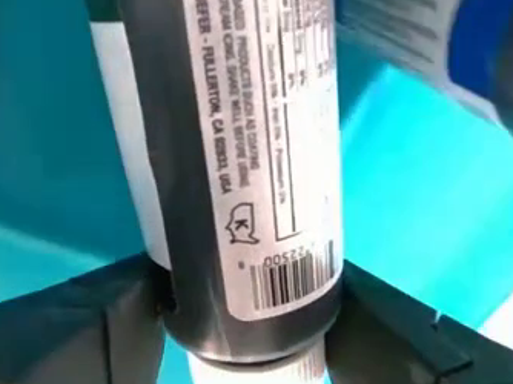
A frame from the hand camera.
Query: Tell me the up/down offset of the bottle @ (235, 126) relative to the end effector's line of sight in the wrist image. In centimetres, please. Return JSON. Use signs: + is down.
Result: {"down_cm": -3.8}
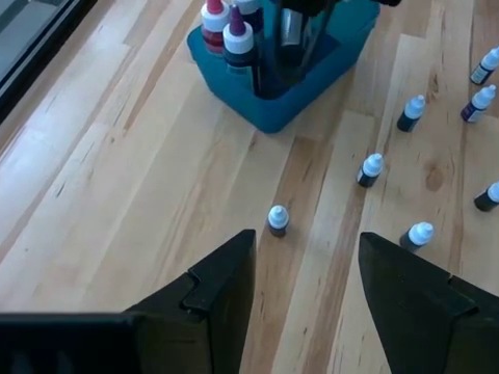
Query: Tell me the up/down offset of the bottles @ (230, 26) relative to the end effector's line of sight in the wrist image. In centimetres, please. Return JSON. Use signs: + is down.
Result: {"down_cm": -9.0}
